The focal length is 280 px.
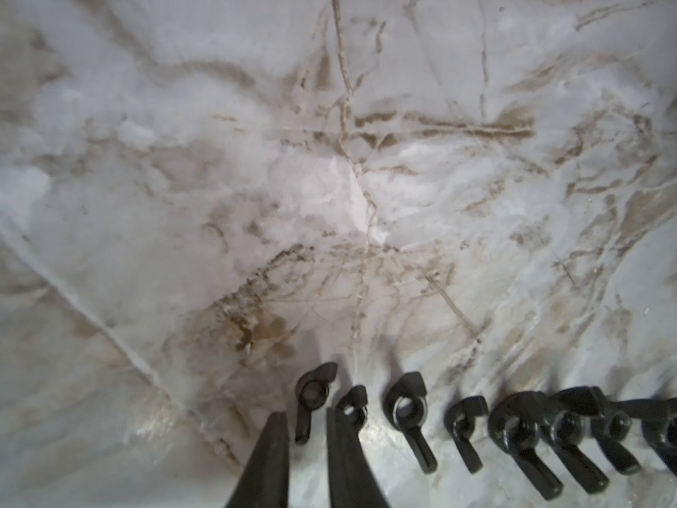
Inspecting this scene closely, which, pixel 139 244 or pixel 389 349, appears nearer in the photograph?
pixel 139 244

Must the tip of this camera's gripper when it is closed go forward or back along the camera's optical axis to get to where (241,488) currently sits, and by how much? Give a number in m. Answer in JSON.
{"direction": "back", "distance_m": 0.032}

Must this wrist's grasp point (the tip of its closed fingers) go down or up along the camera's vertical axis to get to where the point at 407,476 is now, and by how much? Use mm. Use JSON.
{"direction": "down", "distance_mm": 29}

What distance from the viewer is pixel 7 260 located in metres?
0.075

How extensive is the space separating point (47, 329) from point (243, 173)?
75 millimetres

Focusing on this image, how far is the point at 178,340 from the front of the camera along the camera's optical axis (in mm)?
88

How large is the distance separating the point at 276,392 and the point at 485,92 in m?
0.135

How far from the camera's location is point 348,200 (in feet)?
0.348

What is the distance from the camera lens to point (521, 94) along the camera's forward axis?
0.421 feet

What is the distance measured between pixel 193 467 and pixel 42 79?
12.4 cm

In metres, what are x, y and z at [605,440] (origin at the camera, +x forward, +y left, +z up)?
(0.137, -0.118, -0.078)

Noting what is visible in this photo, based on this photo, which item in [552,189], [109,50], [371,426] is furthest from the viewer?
[552,189]

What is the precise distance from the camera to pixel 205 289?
91 mm

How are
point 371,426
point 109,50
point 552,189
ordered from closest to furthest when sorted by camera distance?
point 109,50, point 371,426, point 552,189

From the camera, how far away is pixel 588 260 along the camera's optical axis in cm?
13.9

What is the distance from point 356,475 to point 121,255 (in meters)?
0.089

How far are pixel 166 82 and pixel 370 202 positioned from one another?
0.078 meters

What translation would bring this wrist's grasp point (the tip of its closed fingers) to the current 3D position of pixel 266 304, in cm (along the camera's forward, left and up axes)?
(0.4, 1.6, 3.7)

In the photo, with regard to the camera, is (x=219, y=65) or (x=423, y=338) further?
(x=423, y=338)

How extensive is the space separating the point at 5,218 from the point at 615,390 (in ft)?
0.809

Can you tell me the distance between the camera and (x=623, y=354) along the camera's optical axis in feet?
0.478

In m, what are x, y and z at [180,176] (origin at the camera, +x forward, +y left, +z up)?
(0.089, 0.052, 0.023)

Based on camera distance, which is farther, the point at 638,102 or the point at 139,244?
the point at 638,102

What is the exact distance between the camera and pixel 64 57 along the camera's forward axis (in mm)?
80

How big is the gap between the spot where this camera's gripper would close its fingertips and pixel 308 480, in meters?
0.025

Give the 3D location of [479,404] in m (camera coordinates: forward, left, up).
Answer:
(0.113, -0.053, -0.054)

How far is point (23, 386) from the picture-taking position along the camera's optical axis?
0.247 ft
